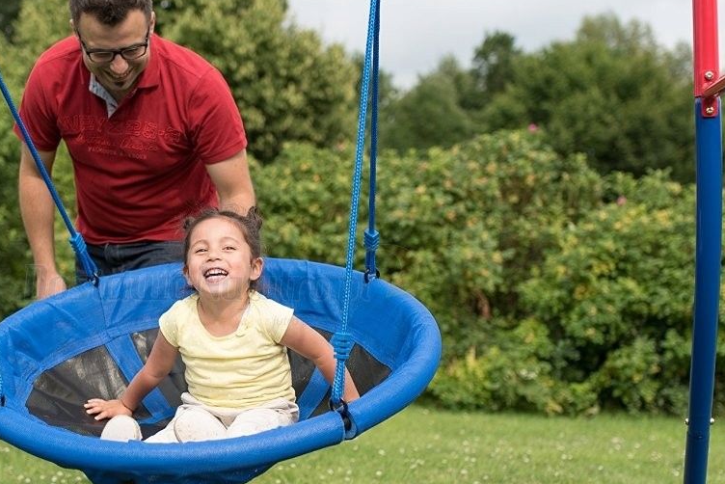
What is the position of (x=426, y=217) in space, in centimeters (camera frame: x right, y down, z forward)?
(51, -20, 852)

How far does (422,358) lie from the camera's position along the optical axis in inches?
93.9

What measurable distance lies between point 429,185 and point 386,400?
6.75m

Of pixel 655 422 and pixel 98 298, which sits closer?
pixel 98 298

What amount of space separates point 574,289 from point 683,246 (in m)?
0.85

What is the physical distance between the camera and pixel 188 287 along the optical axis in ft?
10.3

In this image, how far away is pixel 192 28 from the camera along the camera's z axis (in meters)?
14.6

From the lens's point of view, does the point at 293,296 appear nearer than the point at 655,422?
Yes

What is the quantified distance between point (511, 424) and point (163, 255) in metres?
4.49

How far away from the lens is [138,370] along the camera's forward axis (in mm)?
3158

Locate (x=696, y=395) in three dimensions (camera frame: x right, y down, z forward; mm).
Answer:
(815, 382, 2660)

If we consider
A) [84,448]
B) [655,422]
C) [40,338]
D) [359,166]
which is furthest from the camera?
[655,422]

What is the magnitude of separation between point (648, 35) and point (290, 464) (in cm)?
3143

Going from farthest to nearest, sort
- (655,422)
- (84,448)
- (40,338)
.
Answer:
(655,422) → (40,338) → (84,448)

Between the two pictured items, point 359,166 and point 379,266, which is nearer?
point 359,166

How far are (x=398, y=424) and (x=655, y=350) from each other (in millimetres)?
2299

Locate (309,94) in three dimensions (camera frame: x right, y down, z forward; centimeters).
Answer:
(-80, -221, 1557)

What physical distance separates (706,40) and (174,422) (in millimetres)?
1651

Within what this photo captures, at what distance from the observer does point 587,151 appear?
2502 centimetres

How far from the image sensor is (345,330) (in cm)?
240

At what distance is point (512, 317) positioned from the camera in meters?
8.56

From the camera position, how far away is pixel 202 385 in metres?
2.96

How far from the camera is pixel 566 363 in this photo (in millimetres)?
8356
